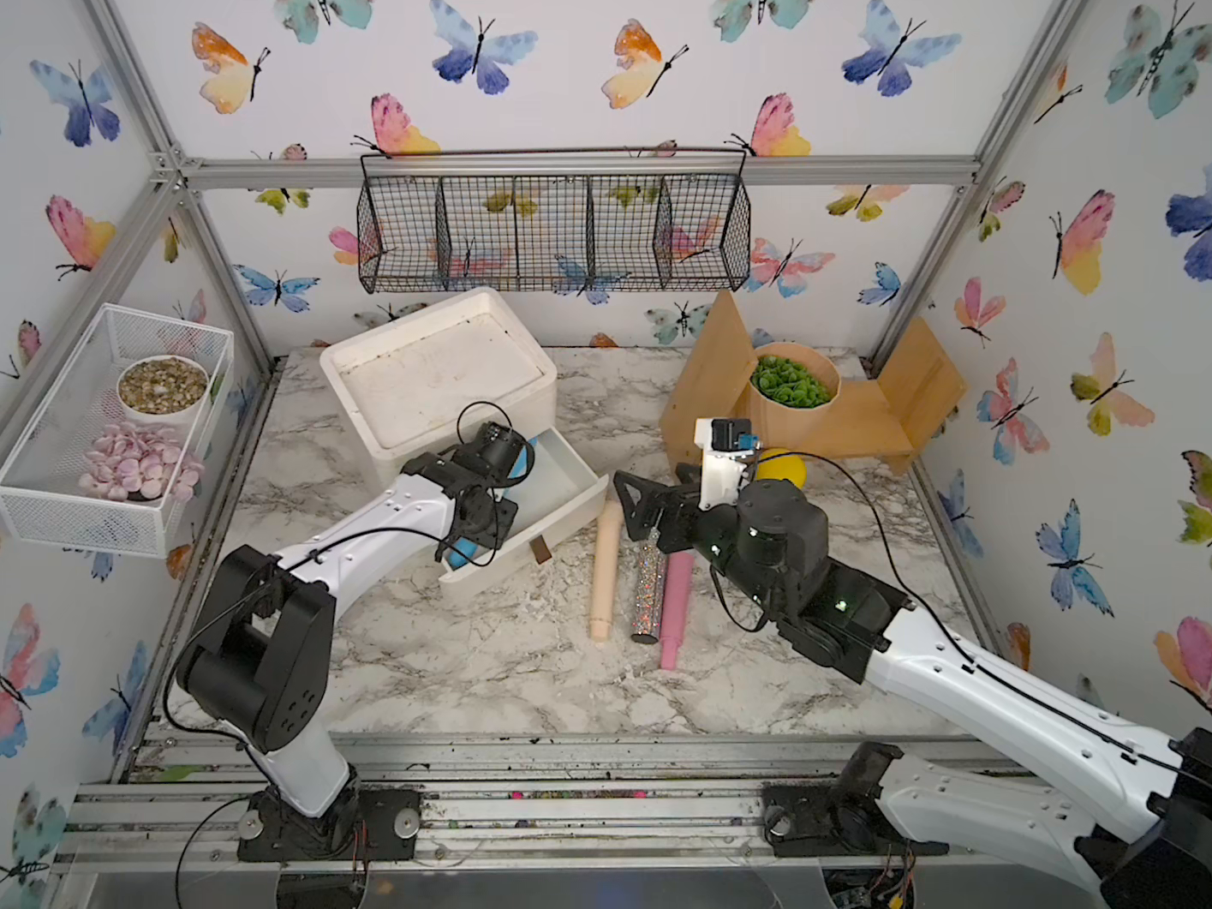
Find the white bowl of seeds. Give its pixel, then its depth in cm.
(154, 387), 73.5 cm
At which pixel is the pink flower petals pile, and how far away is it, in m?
(129, 461), 0.637 m
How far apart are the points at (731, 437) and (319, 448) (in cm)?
74.8
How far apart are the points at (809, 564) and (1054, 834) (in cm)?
26.0
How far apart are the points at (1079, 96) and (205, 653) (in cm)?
113.0
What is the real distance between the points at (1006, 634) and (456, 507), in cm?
84.5
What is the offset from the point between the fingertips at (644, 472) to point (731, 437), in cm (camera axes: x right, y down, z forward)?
6.4, -4.2, -12.0
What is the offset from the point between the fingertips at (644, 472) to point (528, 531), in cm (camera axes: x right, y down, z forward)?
-13.4, 8.4, 10.4
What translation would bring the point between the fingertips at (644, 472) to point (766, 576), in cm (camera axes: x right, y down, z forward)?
8.4, 8.2, -15.6
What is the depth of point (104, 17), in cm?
78.1
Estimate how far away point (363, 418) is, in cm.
81.4
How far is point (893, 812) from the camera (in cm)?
61.9
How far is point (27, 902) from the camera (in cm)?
69.1
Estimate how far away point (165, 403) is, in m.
0.714
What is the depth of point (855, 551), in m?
0.986
